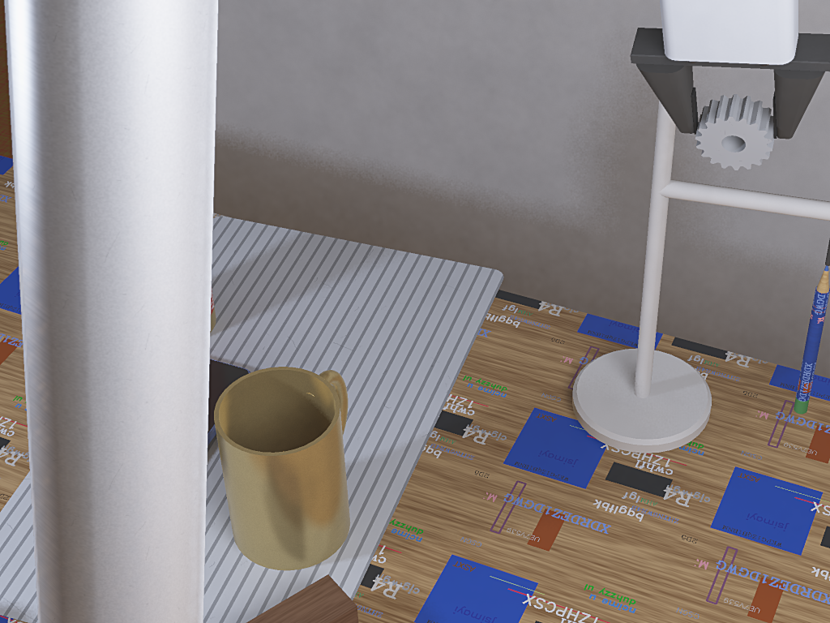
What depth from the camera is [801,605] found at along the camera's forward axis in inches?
39.70

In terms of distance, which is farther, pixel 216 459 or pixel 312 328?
pixel 312 328

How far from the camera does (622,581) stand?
1.028 metres

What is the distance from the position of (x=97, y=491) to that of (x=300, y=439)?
0.595 meters

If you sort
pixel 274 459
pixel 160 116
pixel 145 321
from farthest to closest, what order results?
pixel 274 459 → pixel 145 321 → pixel 160 116

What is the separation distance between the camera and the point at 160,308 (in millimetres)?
448

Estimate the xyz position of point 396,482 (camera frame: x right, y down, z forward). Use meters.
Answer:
(-0.013, 0.121, 1.101)

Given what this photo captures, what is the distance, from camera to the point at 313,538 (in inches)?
40.49

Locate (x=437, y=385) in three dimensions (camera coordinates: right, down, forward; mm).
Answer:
(17, 56, 1174)

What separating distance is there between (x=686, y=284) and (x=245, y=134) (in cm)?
51.5

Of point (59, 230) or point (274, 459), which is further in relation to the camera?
point (274, 459)

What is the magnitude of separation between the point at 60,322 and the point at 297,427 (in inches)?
24.47

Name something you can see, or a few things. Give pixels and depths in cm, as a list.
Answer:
- gear (735,132): 78.4 cm
- pen (812,343): 104.5 cm

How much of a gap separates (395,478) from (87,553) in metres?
0.620

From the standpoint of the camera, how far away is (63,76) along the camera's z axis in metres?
0.404

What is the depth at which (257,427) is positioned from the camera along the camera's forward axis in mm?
1057

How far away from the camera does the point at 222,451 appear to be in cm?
99.6

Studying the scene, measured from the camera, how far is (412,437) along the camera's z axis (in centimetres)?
113.3
